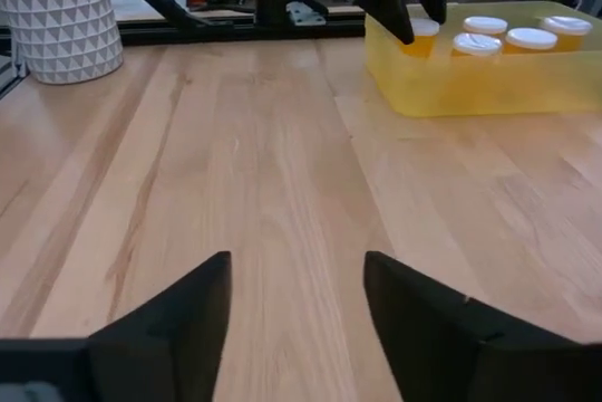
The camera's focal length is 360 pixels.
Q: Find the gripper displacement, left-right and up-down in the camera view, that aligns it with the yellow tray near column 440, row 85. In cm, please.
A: 17.2 centimeters right and 3.9 centimeters up to line up with the yellow tray.
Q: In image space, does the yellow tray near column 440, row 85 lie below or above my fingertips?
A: In the photo, the yellow tray near column 440, row 85 is above the fingertips.
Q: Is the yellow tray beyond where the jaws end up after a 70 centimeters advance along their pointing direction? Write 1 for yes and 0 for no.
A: 0
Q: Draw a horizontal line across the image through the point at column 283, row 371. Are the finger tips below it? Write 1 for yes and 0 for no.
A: 0.
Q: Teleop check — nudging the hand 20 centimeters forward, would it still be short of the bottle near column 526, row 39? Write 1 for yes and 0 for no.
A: 1
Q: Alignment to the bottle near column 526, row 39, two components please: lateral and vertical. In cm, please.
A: The move is 26.3 centimeters right and 8.4 centimeters up.
